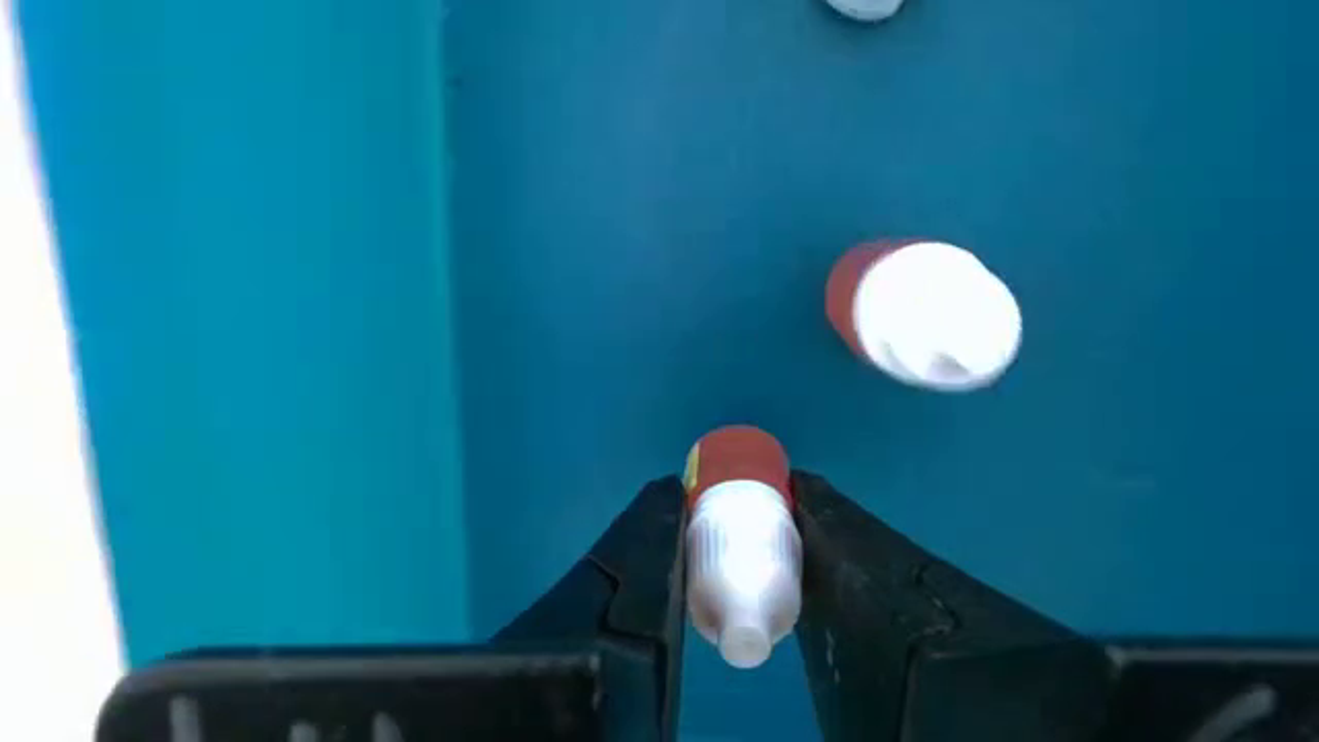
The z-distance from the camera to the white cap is 3.1 inches.
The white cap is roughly 0.7 inches across.
